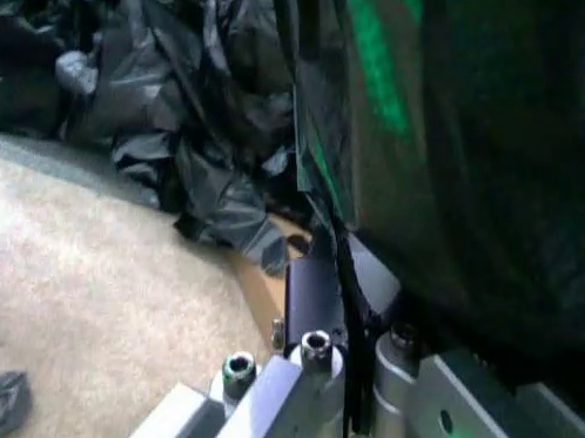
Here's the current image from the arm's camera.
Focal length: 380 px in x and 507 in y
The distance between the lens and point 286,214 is 0.770 meters.
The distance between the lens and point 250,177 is 0.747 meters.
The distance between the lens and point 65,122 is 0.689 meters.
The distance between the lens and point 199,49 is 0.700 meters.
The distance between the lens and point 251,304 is 0.651 meters.
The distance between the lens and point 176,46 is 0.678 meters.
